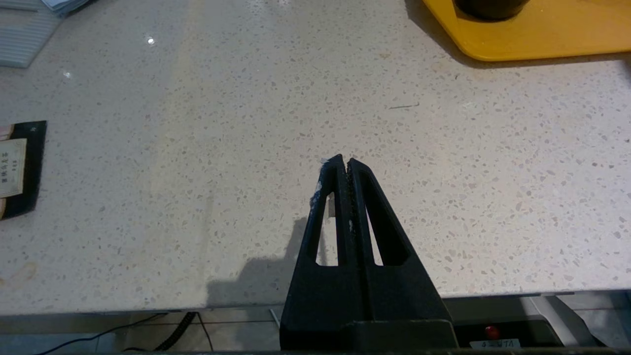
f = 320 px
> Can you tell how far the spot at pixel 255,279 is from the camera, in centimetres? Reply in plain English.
The z-distance from the camera to the spot at pixel 255,279 is 21.7 centimetres.
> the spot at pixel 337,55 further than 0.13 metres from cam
Yes
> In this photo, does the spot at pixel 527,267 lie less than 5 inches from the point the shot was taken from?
No
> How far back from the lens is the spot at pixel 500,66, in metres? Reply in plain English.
The camera sees the spot at pixel 500,66 at a depth of 0.281 metres.
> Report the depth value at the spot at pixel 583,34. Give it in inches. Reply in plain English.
The spot at pixel 583,34 appears at a camera distance of 11.4 inches.
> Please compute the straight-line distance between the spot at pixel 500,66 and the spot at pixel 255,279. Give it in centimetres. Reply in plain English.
The distance of the spot at pixel 500,66 from the spot at pixel 255,279 is about 27.5 centimetres.
